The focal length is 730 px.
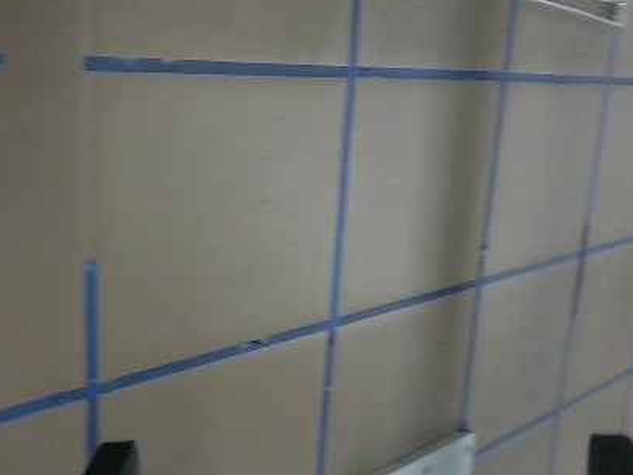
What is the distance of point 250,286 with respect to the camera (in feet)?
2.072

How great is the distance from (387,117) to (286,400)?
0.932ft

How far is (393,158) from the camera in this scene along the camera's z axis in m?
0.710

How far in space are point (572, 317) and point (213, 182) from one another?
0.674 metres

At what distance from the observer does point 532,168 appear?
886mm

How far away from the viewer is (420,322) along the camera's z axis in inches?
32.17

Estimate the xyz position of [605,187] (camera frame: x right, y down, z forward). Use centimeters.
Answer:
(40.1, -7.1, 102.2)

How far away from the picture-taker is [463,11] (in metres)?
0.720

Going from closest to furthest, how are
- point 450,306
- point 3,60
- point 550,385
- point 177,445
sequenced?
point 3,60, point 177,445, point 450,306, point 550,385

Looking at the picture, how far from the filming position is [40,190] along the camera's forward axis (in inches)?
18.91

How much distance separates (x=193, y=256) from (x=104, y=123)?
0.134 meters

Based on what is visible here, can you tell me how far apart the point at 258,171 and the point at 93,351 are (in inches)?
7.46

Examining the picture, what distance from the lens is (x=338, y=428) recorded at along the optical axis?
76.8 cm

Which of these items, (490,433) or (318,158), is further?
(490,433)

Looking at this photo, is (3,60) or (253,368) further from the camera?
(253,368)

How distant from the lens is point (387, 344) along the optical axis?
78.7 centimetres

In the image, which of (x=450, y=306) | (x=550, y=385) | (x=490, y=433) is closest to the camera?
(x=450, y=306)

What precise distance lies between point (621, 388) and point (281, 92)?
36.45 inches

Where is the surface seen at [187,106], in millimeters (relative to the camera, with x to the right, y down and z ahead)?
(-96, -97, 537)

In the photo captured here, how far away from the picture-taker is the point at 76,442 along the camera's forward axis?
0.557 metres

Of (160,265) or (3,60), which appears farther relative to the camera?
(160,265)

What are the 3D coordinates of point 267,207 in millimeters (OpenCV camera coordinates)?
(-42, -26, 619)

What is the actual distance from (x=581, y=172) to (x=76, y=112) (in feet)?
2.313
